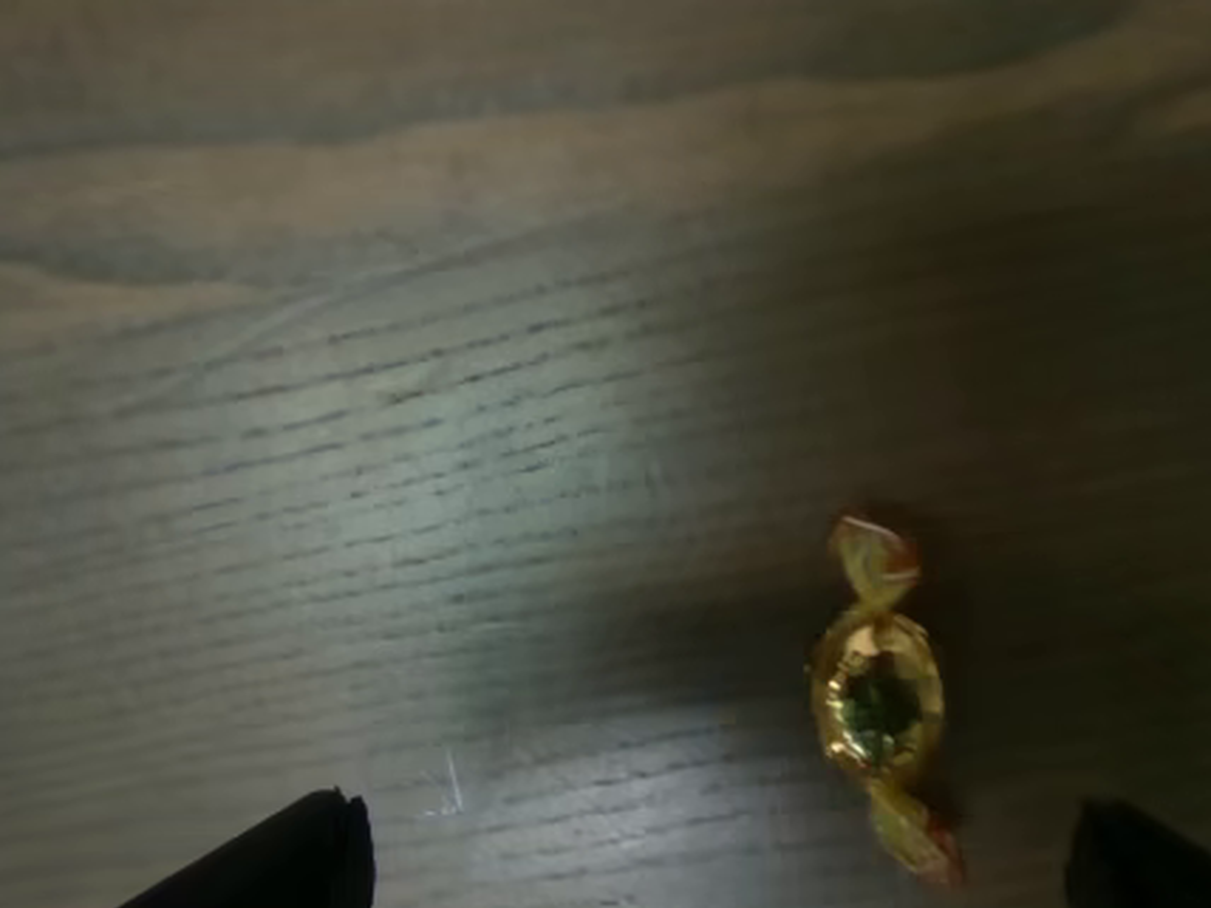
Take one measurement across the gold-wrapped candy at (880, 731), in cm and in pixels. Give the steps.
Real size ≈ 5.1 cm
Opposite edges: (858, 517), (893, 852)
Size in the image = √((893 - 858)² + (852 - 517)²) = 337 px
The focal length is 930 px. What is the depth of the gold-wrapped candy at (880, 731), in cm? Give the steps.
Depth = focal length × real size / size in the image = 930 × 5.1 / 337 = 14.1 cm
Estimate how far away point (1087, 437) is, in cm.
14.7
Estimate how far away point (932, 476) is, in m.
0.148
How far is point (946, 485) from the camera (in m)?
0.148
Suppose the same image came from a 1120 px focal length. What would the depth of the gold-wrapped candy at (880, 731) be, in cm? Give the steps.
Depth = focal length × real size / size in the image = 1120 × 5.1 / 337 = 16.9 cm
